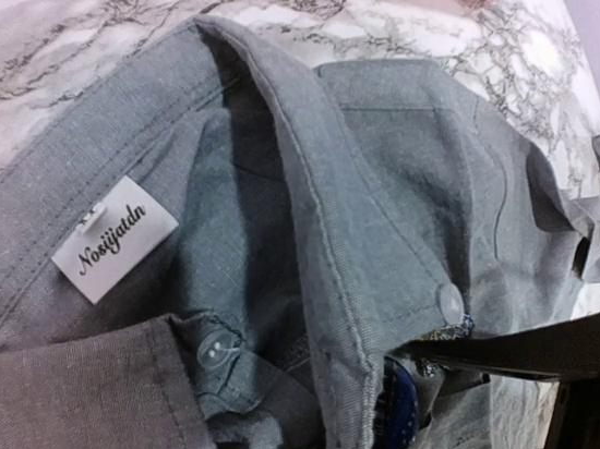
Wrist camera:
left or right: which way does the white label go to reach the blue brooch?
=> right
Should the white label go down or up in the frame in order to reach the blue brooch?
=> down
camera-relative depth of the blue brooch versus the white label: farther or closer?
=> farther
